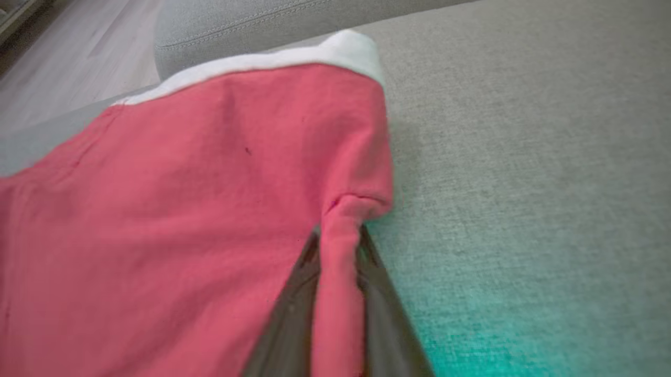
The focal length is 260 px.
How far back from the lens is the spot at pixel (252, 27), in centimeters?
32 cm
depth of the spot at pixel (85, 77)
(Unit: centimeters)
111 cm
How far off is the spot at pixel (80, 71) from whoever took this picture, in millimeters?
1155 mm
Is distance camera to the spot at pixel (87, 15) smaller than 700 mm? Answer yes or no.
No
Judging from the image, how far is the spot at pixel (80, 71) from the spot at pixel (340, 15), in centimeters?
153 cm
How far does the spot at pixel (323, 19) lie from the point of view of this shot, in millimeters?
319 mm
